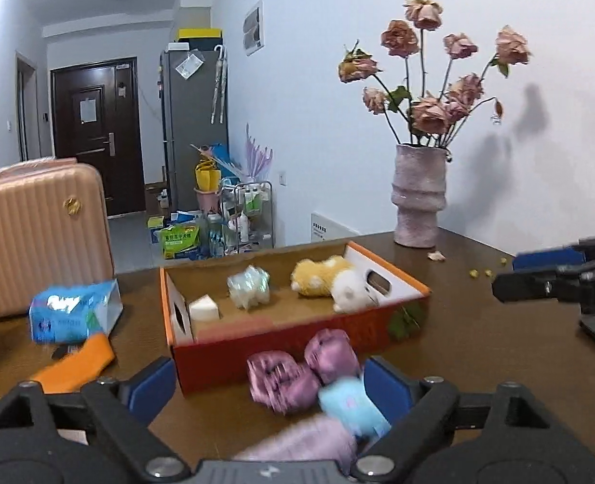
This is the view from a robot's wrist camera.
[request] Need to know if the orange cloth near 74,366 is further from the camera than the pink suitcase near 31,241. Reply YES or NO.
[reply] NO
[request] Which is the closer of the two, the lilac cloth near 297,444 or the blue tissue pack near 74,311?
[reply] lilac cloth
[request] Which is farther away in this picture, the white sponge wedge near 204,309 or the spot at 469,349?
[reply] white sponge wedge near 204,309
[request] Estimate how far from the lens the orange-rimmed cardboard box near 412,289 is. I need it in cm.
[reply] 47.0
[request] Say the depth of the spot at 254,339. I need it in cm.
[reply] 35.8
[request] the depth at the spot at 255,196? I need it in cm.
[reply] 211.0
